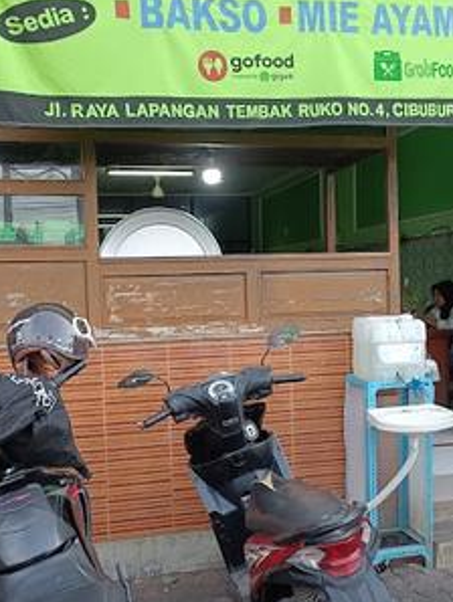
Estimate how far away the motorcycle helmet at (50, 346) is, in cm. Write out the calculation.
Opposite edges: (5, 340), (95, 340)
Physical span ≈ 29.5 cm
Span in the image = 95 - 5 = 90 px
Focal length ≈ 790 px
Depth = focal length × physical span / span in the image = 790 × 29.5 / 90 = 258.9 cm
